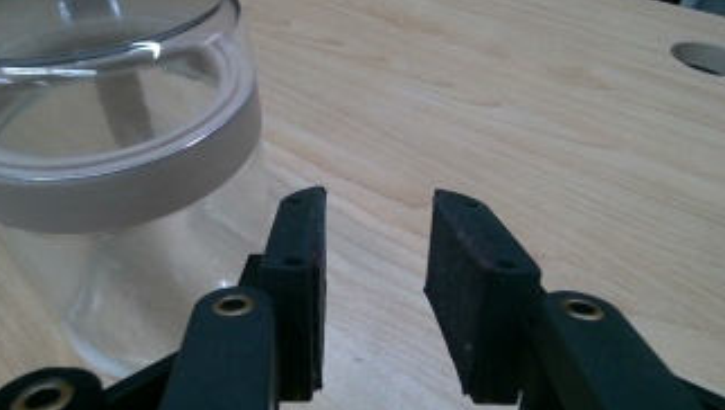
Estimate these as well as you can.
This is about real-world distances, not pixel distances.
The Euclidean distance from point (480,318) to point (399,97) measures 23 centimeters.
The estimated depth of point (244,352) from the camera is 6 centimeters.
The vector from point (244,352) to point (311,34) has a length of 32 centimeters.
Straight-line distance, point (133,330) to point (514,296): 15 centimeters.
Between point (133,330) and point (311,34), the one lying at greater depth is point (311,34).
